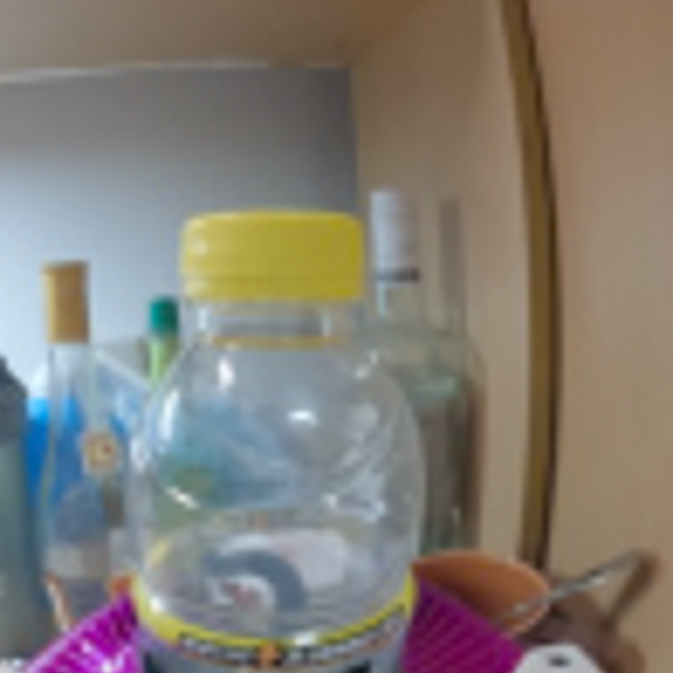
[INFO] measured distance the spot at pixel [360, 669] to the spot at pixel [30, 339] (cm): 63
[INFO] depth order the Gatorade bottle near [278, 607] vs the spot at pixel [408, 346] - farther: spot at pixel [408, 346]
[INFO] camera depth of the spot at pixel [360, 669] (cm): 9
